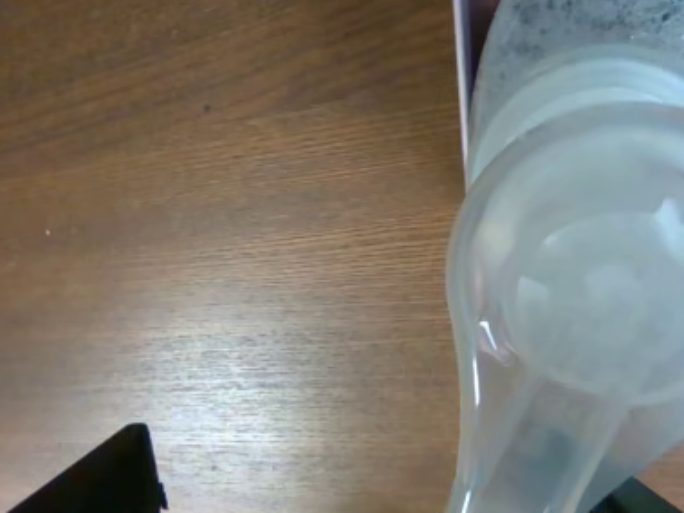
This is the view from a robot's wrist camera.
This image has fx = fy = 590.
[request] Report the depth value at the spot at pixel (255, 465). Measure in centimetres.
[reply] About 32.8 cm.
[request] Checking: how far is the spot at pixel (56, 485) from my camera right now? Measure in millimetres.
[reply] About 73 mm.
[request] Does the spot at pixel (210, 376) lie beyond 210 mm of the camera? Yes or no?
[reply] Yes.
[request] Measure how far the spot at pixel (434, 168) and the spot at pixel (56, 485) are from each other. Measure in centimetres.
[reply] About 18.3 cm.
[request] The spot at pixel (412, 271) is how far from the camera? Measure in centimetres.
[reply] About 25.0 cm.
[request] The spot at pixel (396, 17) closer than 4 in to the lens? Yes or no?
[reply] No.
